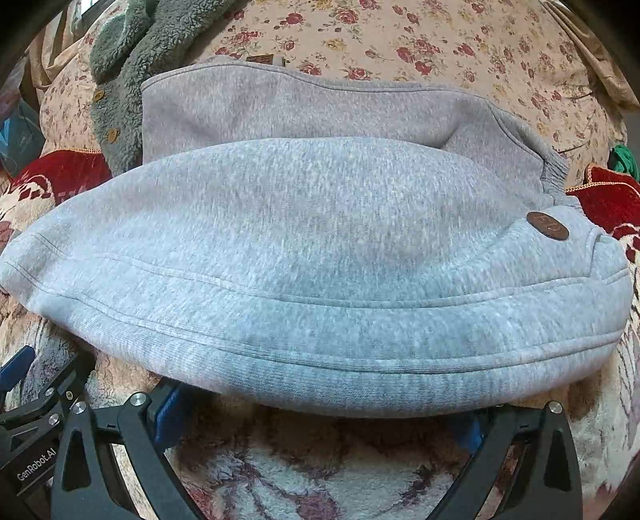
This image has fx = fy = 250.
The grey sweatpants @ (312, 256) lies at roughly 130 millimetres from the camera.
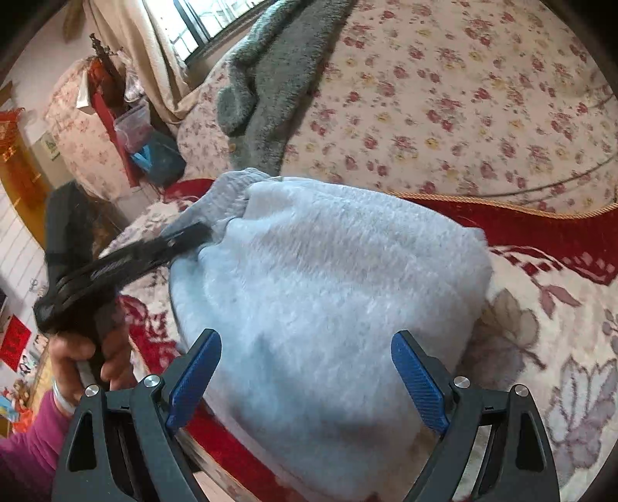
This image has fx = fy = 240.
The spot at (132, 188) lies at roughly 1161 millimetres from the camera.
